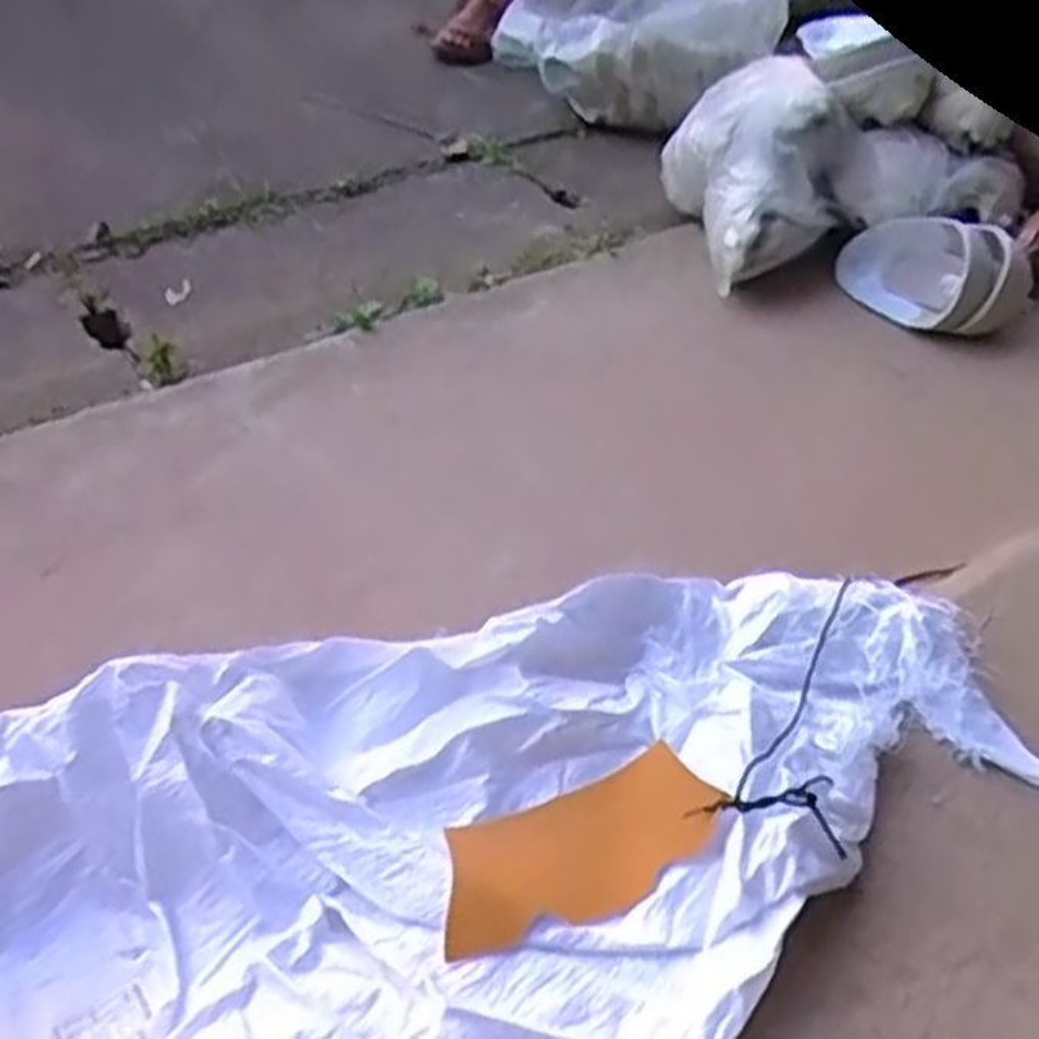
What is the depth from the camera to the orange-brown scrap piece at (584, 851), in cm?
84.9
